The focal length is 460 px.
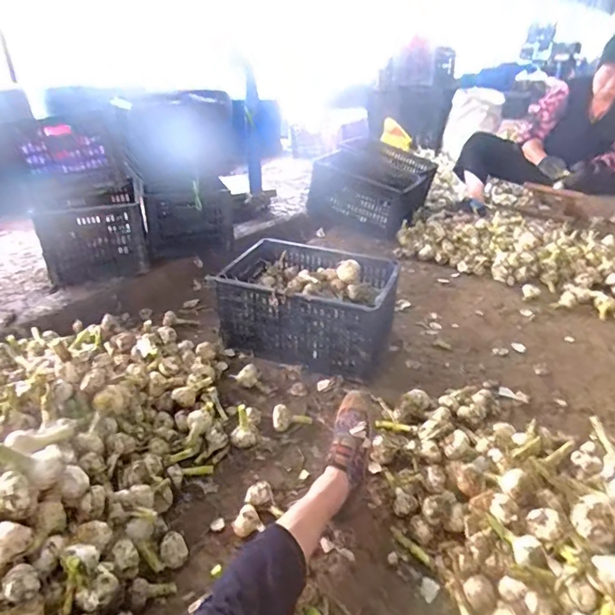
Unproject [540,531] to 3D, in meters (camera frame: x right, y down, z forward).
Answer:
(0.363, 0.348, 0.714)

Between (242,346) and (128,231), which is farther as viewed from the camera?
(128,231)

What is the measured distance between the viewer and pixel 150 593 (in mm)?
725

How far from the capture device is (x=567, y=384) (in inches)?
48.58

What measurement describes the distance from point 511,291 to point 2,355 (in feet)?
5.183

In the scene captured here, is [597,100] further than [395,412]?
Yes

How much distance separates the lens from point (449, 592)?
72.9 cm

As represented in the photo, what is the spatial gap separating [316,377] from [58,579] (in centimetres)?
71.4

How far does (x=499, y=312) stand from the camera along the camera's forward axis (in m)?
1.553

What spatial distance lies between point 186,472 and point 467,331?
969mm

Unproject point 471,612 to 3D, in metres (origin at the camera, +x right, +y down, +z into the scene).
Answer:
(0.254, 0.473, 0.712)

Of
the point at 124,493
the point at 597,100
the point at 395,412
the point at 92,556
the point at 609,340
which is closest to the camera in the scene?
the point at 92,556

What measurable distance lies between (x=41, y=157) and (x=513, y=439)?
1.550 m

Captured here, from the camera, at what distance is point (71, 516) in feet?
2.360

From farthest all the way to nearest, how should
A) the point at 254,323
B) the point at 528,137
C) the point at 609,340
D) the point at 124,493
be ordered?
the point at 528,137
the point at 609,340
the point at 254,323
the point at 124,493

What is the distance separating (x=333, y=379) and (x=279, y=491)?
0.363 m

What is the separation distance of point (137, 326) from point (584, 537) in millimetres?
1220

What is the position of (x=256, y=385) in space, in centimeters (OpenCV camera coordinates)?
(-13.1, 20.1, 118.2)

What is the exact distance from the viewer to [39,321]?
1249 millimetres

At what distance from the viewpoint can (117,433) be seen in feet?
2.853

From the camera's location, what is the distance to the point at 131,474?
834 millimetres

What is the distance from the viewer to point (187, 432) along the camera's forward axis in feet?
3.284
